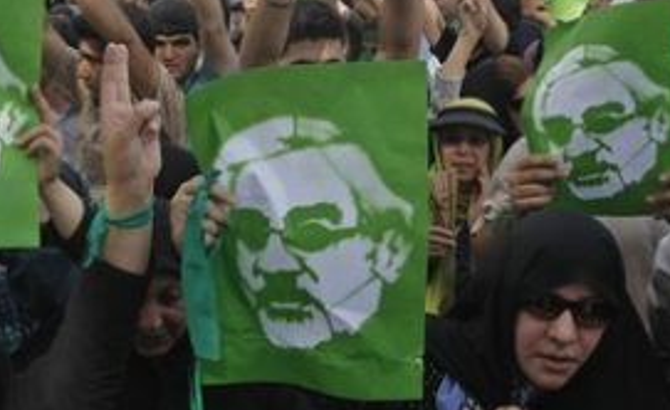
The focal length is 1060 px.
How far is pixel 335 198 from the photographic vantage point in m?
1.97

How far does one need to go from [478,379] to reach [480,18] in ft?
9.05

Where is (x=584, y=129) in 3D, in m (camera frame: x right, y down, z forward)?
(0.59, -0.18, 2.53)

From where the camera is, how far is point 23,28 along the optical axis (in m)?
2.43

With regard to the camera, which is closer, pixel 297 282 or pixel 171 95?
pixel 297 282

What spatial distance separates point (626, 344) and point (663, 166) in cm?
57

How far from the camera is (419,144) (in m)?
1.96

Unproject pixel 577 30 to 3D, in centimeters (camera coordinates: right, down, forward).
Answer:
(59, -42, 259)

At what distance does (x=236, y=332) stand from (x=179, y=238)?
21cm

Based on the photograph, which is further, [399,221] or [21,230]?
[21,230]

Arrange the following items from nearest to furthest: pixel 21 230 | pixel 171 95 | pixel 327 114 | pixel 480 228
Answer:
pixel 327 114, pixel 21 230, pixel 480 228, pixel 171 95

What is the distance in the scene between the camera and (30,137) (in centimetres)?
241

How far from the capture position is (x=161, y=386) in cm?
215

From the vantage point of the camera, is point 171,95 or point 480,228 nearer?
point 480,228

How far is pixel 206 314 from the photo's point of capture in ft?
6.52

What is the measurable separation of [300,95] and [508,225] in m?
0.92

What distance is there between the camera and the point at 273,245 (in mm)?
1997

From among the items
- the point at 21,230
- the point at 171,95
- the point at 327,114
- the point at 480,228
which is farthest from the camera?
the point at 171,95

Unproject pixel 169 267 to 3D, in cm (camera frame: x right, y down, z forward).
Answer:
(-33, 13, 212)

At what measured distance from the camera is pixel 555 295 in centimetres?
207

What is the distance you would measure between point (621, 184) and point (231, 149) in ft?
3.35

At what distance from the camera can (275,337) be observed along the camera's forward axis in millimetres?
2025

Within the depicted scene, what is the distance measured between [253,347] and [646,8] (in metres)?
1.21
